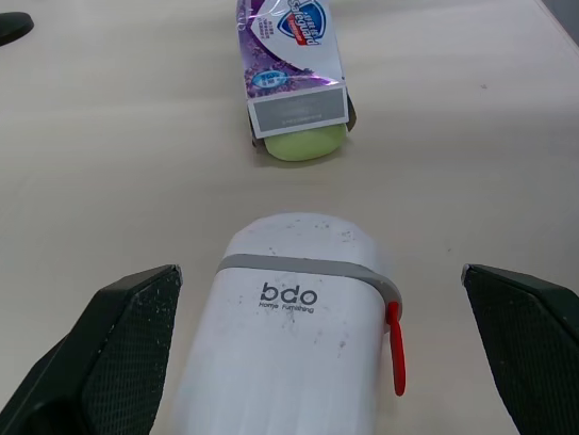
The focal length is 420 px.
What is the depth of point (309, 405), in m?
0.12
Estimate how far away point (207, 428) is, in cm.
11.7
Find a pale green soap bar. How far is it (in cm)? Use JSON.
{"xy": [299, 144], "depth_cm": 25.1}
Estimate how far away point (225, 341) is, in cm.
13.4
